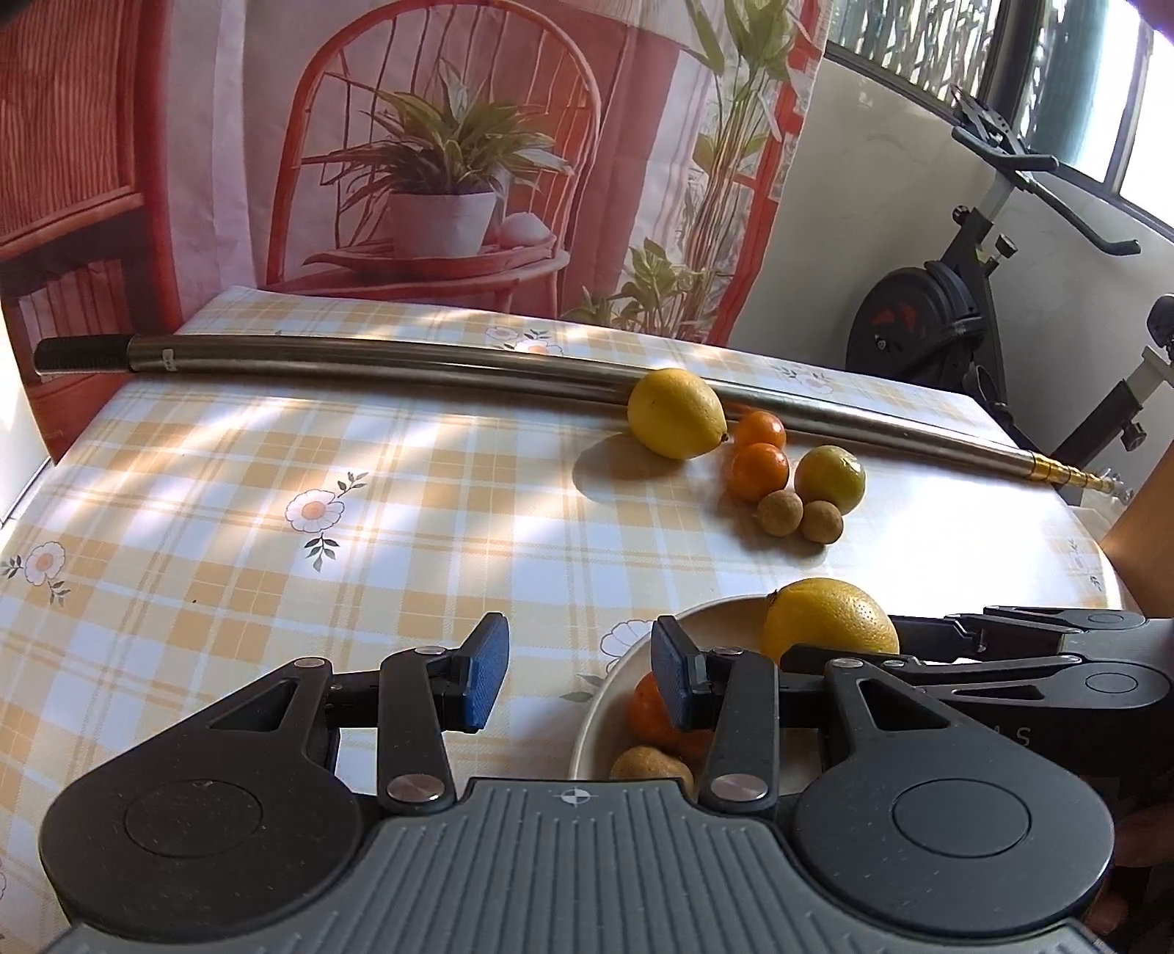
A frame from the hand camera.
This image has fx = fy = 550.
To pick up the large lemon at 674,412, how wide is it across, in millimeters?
56
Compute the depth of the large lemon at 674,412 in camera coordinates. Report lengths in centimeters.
31.9
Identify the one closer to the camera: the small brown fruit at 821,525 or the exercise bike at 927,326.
small brown fruit
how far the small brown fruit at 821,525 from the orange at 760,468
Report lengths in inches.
2.0
